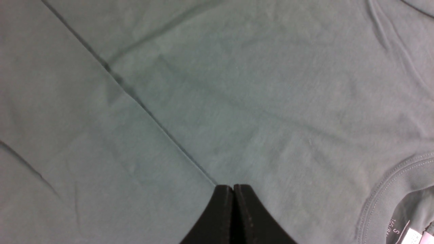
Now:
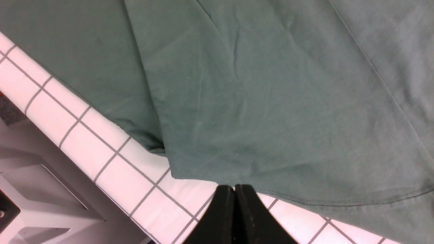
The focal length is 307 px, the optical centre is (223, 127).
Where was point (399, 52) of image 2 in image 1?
[249, 177]
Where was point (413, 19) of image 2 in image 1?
[257, 142]
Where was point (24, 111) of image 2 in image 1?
out of view
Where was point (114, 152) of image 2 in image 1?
out of view
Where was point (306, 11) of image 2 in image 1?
[146, 152]
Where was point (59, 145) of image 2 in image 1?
out of view
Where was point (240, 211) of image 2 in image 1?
on the gripper
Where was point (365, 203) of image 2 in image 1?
out of view
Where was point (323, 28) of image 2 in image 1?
[168, 167]
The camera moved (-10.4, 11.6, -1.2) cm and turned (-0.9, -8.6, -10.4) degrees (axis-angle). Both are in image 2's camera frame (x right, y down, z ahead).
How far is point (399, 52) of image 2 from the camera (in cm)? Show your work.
Match in image 1: (249, 177)
Lens distortion: small
Corrected for the turn = (249, 177) rotated by (0.9, 8.6, 10.4) degrees = (287, 181)
Disparity in y = 181 − 52 = 129 px
Pixels from centre = 181 − 127 = 54 px
Depth = (focal length × move down − pixels from centre × move ahead) / disparity = (307 × 11.6 − 54 × (-1.2)) / 129 = (3561.2 − (-64.8)) / 129 = 3626 / 129 = 28.1 cm
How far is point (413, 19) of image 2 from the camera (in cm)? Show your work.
Match in image 1: (257, 142)
Lens distortion: small
Corrected for the turn = (257, 142) rotated by (0.9, 8.6, 10.4) degrees = (302, 148)
Disparity in y = 148 − 19 = 129 px
Pixels from centre = 148 − 127 = 21 px
Depth = (focal length × move down − pixels from centre × move ahead) / disparity = (307 × 11.6 − 21 × (-1.2)) / 129 = (3561.2 − (-25.2)) / 129 = 3586.4 / 129 = 27.8 cm
